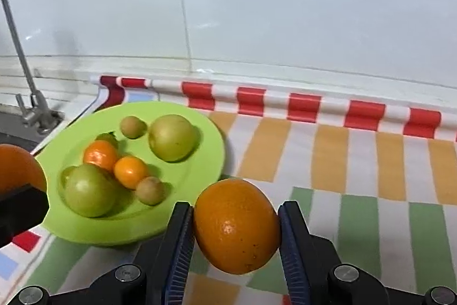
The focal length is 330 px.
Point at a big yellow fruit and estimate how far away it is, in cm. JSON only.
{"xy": [238, 233], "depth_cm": 10.3}
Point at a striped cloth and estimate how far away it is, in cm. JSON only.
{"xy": [422, 204], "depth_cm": 28.0}
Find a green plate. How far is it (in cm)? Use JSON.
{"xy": [134, 221], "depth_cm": 27.4}
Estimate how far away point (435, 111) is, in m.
0.34
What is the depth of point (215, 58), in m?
0.42
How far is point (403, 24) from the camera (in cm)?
32.1
